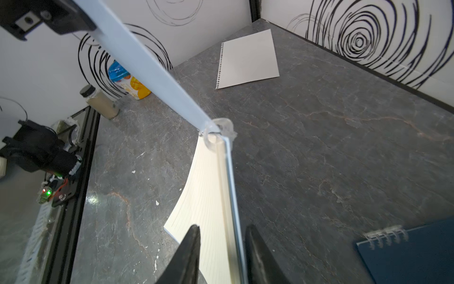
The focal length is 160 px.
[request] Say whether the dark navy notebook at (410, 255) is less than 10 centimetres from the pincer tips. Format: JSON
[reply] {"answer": false}
